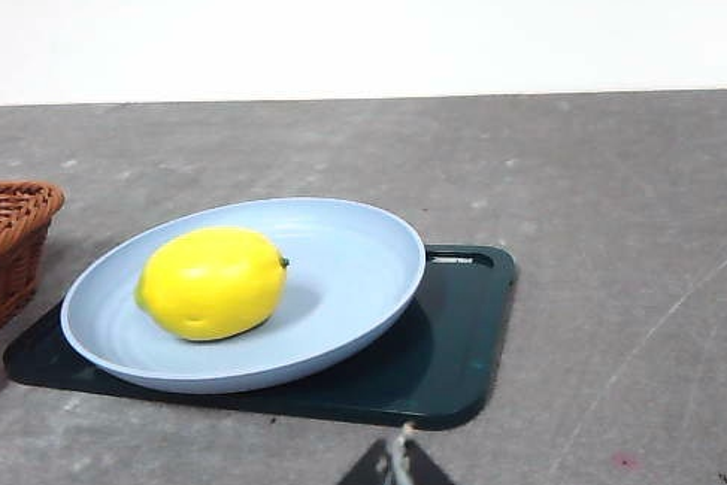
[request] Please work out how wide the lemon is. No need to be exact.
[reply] 3 inches.
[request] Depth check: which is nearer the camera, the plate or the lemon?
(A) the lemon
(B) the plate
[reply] (A)
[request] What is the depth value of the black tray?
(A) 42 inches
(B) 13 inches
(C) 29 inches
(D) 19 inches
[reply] (B)
